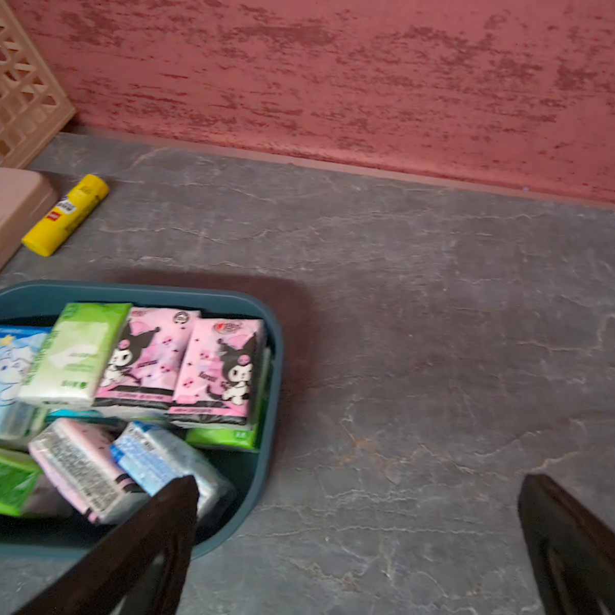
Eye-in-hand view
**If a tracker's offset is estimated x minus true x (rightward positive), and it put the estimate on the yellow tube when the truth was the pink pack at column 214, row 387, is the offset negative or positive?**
negative

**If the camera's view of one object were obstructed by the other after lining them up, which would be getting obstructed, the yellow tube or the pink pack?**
the yellow tube

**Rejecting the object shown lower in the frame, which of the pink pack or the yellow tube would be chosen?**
the yellow tube

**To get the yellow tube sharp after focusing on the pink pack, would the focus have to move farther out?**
yes

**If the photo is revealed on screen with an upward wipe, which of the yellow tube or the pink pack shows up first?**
the pink pack

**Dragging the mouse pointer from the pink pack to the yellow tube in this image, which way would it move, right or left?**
left

